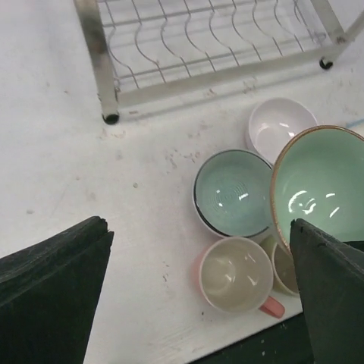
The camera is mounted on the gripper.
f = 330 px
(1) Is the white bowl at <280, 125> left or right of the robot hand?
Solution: right
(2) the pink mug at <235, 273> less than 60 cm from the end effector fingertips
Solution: yes
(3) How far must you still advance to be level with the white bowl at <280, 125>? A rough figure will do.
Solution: 32 cm
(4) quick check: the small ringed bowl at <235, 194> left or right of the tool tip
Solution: right
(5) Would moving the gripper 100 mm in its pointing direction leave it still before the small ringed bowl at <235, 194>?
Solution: yes
